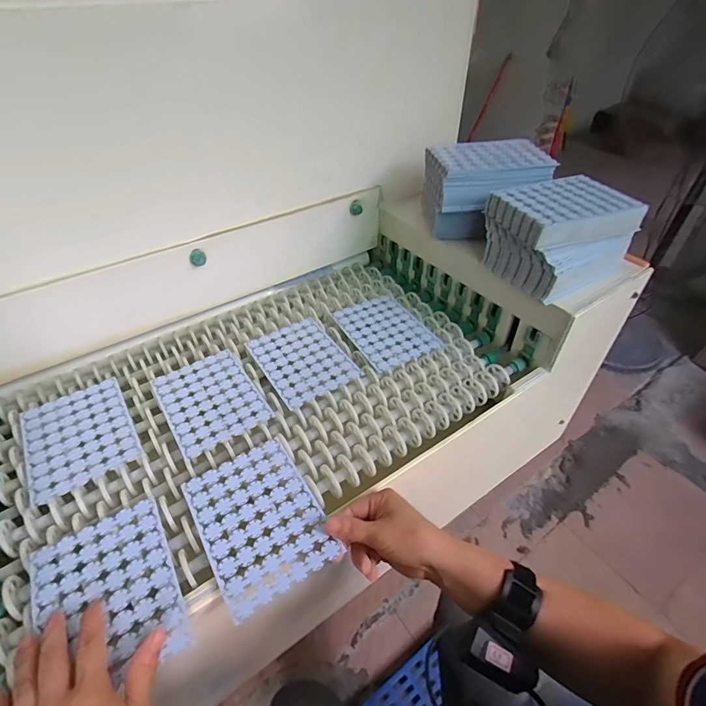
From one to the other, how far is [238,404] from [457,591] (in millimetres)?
333

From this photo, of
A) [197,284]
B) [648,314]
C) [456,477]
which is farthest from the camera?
[648,314]

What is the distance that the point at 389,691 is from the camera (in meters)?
1.030

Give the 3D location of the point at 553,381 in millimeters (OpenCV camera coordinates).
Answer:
(383, 55, 779)

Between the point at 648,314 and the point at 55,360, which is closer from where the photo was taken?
the point at 55,360

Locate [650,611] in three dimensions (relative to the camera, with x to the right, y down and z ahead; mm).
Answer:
(853, 742, 1168)

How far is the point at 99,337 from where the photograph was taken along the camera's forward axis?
2.077 feet

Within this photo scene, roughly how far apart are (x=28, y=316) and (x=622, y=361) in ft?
7.065

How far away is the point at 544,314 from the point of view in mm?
551

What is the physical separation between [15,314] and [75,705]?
0.476 metres

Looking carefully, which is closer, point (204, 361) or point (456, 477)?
point (204, 361)

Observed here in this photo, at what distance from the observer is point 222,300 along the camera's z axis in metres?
0.705

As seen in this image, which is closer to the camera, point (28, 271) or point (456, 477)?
point (28, 271)

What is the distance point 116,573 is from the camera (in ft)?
1.263

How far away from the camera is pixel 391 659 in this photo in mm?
1090

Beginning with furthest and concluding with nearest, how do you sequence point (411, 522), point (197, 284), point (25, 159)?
point (197, 284) → point (25, 159) → point (411, 522)

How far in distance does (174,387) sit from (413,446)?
33.3 cm

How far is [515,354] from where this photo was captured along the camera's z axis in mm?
626

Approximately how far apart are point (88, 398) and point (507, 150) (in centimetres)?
71.3

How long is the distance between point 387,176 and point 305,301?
0.264 m

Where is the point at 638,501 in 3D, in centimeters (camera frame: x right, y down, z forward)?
(99.8, 51.8, 142.3)

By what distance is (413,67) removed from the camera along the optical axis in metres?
0.692

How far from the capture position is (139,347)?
0.639 meters
